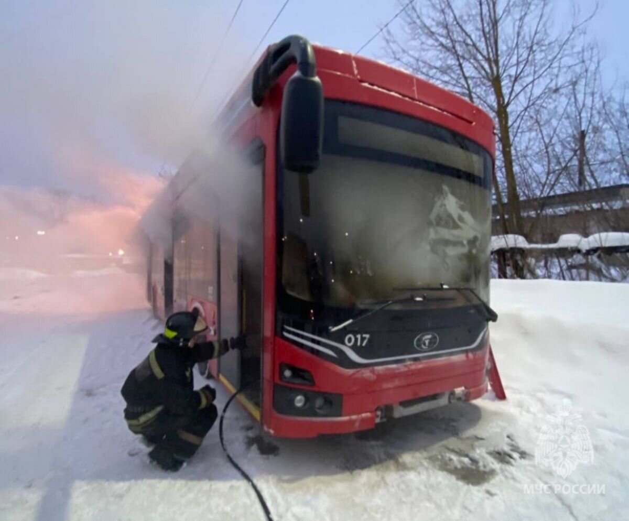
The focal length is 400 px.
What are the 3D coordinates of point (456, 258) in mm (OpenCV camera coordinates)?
(1265, -16, 3535)

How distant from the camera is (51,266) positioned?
131 ft

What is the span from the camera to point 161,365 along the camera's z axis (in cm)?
332

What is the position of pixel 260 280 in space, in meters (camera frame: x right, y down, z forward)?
(-0.49, 0.18, 3.63)

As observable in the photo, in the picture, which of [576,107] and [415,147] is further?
[576,107]

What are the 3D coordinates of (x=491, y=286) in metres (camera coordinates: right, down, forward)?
(3.88, 0.57, 8.71)

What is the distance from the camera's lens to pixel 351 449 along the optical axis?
3.59 m

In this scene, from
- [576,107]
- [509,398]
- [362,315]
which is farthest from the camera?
[576,107]

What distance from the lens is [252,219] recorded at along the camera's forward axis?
3604 mm

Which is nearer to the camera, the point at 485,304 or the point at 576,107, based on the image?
the point at 485,304

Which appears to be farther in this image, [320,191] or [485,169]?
[485,169]

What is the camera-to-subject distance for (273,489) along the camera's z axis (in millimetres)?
2959

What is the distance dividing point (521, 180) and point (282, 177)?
12909 mm

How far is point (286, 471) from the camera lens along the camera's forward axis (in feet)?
10.6

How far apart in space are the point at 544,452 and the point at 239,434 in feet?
9.08

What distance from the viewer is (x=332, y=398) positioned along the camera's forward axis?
119 inches

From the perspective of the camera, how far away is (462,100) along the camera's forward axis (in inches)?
150

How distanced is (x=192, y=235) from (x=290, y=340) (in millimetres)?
3299

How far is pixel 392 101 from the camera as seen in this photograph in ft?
10.7

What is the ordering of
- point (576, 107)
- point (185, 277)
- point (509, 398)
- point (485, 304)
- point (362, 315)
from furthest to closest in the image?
1. point (576, 107)
2. point (185, 277)
3. point (509, 398)
4. point (485, 304)
5. point (362, 315)

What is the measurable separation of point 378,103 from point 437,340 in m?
2.03

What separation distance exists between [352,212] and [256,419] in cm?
191

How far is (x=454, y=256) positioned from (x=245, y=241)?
1.90 meters
